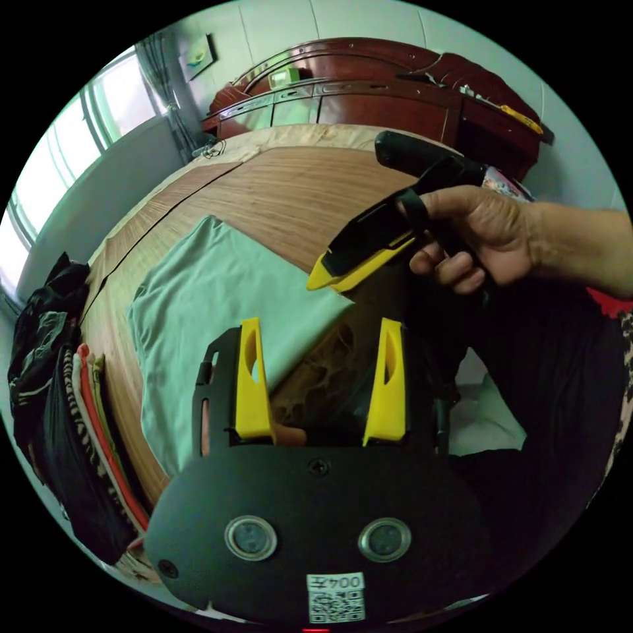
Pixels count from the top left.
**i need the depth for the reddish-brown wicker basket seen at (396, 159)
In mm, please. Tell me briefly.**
This photo doesn't show any reddish-brown wicker basket.

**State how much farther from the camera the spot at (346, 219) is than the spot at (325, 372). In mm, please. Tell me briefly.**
Depth difference is 97 mm.

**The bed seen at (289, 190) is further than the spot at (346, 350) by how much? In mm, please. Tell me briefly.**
The bed seen at (289, 190) is farther by 184 mm.

